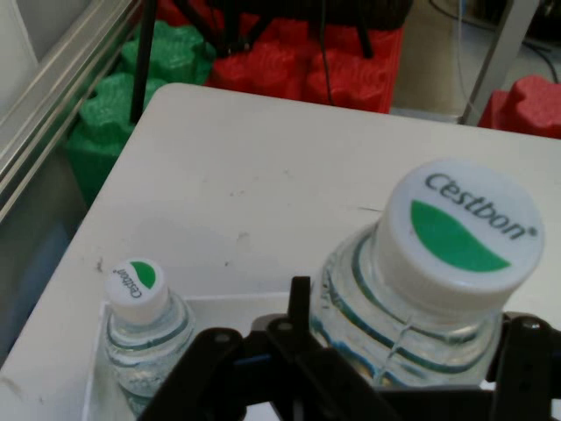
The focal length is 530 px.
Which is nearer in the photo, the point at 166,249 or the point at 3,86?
the point at 166,249

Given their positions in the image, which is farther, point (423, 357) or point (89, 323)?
point (89, 323)

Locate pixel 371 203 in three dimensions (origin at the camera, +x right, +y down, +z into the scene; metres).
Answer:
(0.100, -0.008, 0.587)

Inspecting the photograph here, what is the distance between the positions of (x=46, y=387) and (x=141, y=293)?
0.226 m

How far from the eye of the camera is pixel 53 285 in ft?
1.665

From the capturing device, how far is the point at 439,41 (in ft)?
5.762

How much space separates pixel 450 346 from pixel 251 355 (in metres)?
0.049

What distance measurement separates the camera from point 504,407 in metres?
0.102

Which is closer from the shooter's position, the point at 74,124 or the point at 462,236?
the point at 462,236

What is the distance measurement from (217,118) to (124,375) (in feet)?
1.331

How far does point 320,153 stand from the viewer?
2.083 ft

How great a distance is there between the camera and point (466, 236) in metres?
0.115

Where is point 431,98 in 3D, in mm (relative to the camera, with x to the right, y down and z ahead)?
(441, -327, 1562)

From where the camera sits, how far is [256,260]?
20.97 inches

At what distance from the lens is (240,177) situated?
1.984 feet

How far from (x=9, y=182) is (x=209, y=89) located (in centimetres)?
27.0

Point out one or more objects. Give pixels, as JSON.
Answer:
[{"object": "held bottle", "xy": [429, 290]}]

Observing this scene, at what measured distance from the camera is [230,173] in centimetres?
60.9
